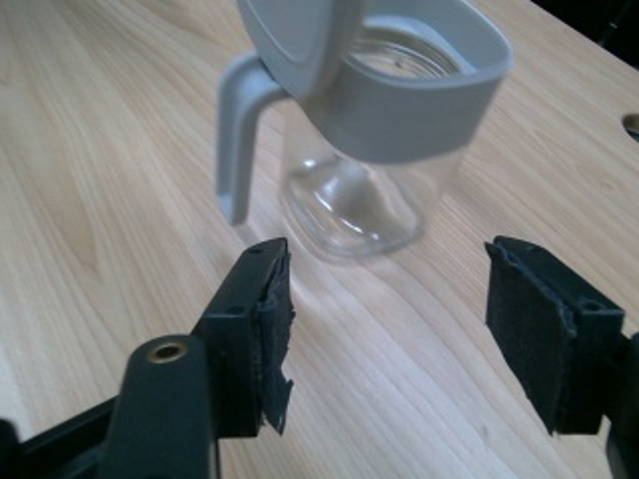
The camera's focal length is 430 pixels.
Looking at the spot at <242, 60> and the spot at <166, 22>, the camera sits closer to the spot at <242, 60>.
The actual distance between the jug @ <370, 128> and the spot at <242, 60> is close to 0.051 metres.
From where the picture was taken, the jug @ <370, 128> is about 0.153 metres away.
The distance between the camera and the spot at <470, 50> comes out to 0.175 metres.
distance from the spot at <166, 22> to the spot at <0, 376> is roughly 0.257 metres
